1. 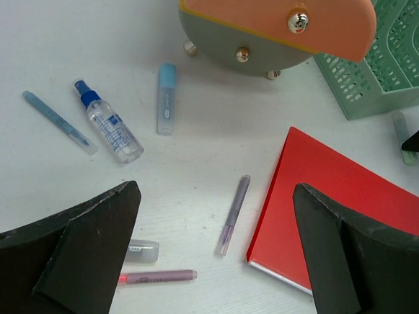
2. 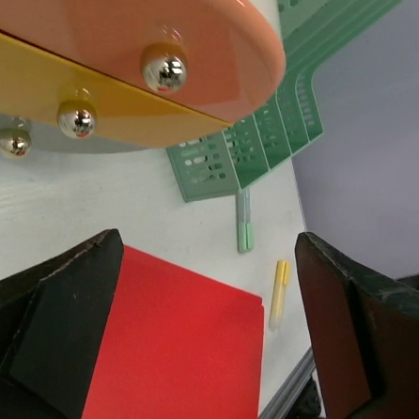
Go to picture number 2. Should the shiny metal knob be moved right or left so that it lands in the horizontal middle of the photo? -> right
